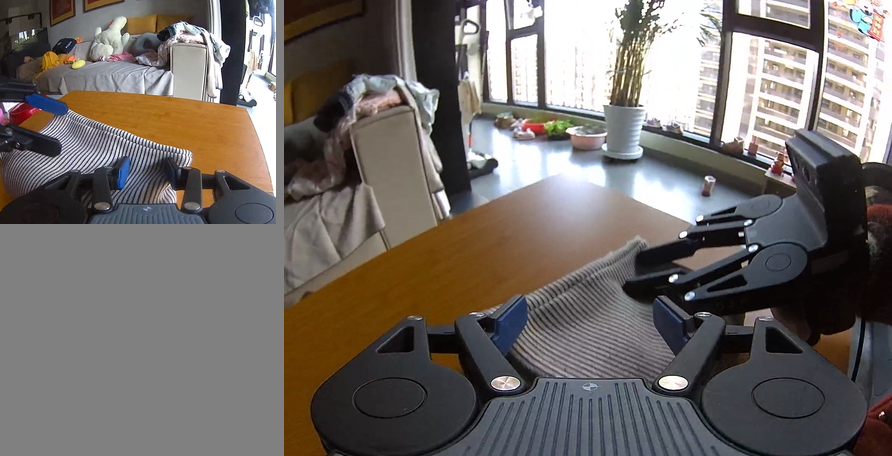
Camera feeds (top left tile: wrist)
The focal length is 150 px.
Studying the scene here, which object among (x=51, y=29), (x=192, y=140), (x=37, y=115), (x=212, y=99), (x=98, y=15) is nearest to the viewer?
(x=192, y=140)

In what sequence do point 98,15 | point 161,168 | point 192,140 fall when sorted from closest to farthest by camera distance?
point 161,168 → point 192,140 → point 98,15

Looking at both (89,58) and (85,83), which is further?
(89,58)

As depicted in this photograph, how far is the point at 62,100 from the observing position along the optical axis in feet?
1.589

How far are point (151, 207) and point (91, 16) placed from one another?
2434 millimetres

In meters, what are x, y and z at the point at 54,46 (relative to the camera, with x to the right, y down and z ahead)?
(-1.268, -1.011, 1.910)

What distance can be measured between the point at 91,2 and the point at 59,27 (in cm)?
81.1

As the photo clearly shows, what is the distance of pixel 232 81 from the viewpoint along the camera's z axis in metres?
1.262

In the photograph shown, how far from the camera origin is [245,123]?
0.915ft

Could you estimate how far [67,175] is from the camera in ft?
0.268

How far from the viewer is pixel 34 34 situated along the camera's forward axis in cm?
212.3

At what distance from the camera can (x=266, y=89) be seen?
204.9cm

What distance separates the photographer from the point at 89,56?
1859 mm

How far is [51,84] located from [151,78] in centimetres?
117.9

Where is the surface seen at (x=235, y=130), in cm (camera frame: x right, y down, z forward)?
(19.8, 3.3, 26.2)

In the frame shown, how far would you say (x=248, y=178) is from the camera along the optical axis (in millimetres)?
159

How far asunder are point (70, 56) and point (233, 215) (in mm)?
2269

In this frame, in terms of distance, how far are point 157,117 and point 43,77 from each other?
70.60 inches

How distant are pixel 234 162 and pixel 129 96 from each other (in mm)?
328

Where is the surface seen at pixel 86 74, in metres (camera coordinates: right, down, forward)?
(-0.467, -0.351, 1.305)

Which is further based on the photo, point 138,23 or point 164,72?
point 138,23

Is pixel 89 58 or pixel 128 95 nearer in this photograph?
pixel 128 95

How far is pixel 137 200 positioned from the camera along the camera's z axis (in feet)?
0.373
